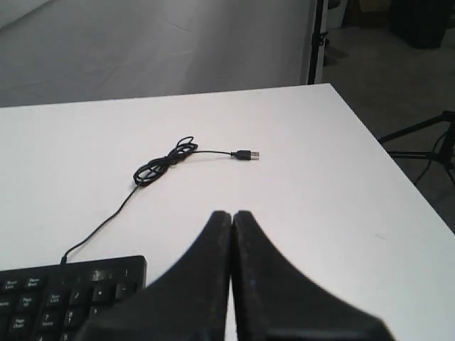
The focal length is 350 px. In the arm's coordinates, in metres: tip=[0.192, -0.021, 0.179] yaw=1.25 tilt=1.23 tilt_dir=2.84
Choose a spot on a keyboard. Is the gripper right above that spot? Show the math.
Keyboard: pixel (46, 301)
Going straight down, the gripper lands: below the picture
Error right in the picture: about -0.161 m
Error up in the picture: about 0.082 m
Picture right, in the arm's axes = (cos(yaw), sin(yaw)) = (cos(1.25), sin(1.25)) = (0.315, 0.949)
Picture up, in the arm's axes = (-sin(yaw), cos(yaw)) = (-0.949, 0.315)
Move = error right * picture right + error up * picture up = -0.161 * (0.315, 0.949) + 0.082 * (-0.949, 0.315) = (-0.129, -0.127) m
Target = tip + move = (0.192, -0.021) + (-0.129, -0.127) = (0.063, -0.148) m
Distance to move = sqrt((-0.129)^2 + (-0.127)^2) = 0.181 m
Lined up (within 0.02 m)? 0.181 >= 0.02, so no
